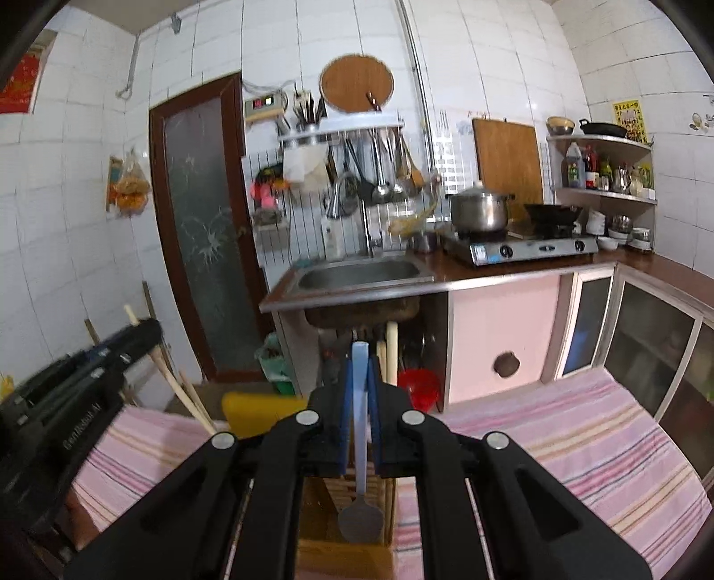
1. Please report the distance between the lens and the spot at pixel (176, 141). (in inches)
Approximately 45.0 in.
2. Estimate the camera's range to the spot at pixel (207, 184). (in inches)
I'd estimate 49.0 in.
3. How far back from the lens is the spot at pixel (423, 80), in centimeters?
I'd say 108.2 cm.
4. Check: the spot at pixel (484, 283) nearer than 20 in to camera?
Nope
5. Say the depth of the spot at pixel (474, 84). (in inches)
Somewhere near 42.9 in.
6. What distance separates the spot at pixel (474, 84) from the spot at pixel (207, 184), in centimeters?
I'd say 156.8 cm.
